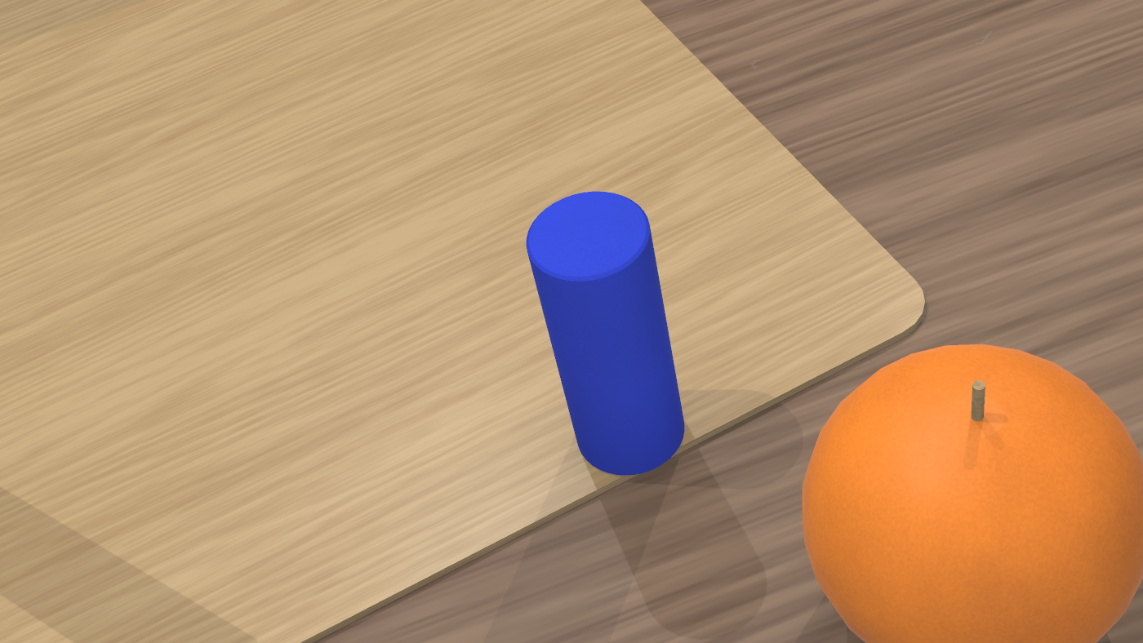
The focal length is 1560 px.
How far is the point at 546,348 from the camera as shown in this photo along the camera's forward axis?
0.439m

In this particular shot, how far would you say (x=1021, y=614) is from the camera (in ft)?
1.018

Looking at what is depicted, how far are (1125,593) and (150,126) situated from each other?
359mm

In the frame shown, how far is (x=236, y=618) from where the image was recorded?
1.298ft

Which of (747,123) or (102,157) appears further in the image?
(102,157)

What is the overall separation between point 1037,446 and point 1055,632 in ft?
0.124

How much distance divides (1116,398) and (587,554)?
0.141 meters

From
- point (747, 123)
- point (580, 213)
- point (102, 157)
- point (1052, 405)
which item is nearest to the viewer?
point (1052, 405)

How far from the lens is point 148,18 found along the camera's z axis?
1.902ft

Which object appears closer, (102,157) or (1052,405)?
(1052,405)

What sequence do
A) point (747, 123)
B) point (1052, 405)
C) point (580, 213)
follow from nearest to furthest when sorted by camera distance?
point (1052, 405) → point (580, 213) → point (747, 123)

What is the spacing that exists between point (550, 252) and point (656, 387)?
0.049 meters

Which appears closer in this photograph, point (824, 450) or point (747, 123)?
point (824, 450)

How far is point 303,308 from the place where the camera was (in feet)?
1.527

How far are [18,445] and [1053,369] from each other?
0.286 metres

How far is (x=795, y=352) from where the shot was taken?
424 millimetres

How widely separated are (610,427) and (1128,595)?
0.129 metres

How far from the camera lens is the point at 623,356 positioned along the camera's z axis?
1.214 ft

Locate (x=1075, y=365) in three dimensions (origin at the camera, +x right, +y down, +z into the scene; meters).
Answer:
(0.132, 0.011, 0.409)

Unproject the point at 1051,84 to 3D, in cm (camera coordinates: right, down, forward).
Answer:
(14.8, -7.3, 48.1)

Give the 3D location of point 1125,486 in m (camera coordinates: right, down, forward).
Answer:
(0.113, 0.034, 0.317)

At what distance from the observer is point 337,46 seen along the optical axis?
549 mm

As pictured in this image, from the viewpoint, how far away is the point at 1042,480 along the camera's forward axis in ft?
1.017
